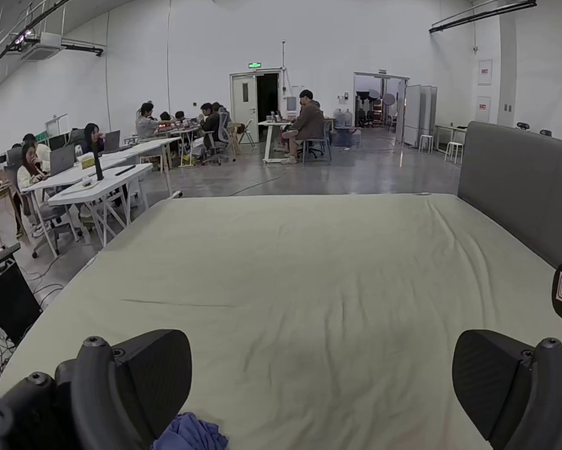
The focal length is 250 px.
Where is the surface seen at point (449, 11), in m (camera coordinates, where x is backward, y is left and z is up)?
(-4.441, -4.970, 6.713)

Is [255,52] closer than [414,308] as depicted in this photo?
No

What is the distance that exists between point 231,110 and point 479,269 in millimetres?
7114

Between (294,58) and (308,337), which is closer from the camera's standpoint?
(308,337)

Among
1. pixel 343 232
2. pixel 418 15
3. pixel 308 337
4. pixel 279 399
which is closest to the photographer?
pixel 279 399

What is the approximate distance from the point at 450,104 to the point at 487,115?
1.261m

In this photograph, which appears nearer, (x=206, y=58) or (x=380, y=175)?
(x=380, y=175)

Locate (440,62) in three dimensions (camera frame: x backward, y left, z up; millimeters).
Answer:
(-5313, -4670, 4984)

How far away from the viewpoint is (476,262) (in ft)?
2.341

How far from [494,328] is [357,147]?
6.031 m

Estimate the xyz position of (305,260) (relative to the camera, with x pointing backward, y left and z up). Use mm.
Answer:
(-858, -83, -126)

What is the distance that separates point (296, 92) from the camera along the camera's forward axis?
6230 millimetres

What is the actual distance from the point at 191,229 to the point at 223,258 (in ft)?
1.072

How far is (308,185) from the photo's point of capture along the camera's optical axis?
3.327 metres

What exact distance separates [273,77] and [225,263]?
678.3 cm

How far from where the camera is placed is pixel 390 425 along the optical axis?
0.333 m

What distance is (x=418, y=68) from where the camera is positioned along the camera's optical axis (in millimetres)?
5531

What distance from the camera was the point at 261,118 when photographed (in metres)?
6.702

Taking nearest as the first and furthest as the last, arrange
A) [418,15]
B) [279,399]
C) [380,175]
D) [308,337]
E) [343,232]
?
[279,399]
[308,337]
[343,232]
[380,175]
[418,15]

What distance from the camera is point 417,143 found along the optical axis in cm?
572.8

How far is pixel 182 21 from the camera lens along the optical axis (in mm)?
5332

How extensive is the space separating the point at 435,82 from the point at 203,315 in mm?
8291

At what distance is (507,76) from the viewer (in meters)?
4.101
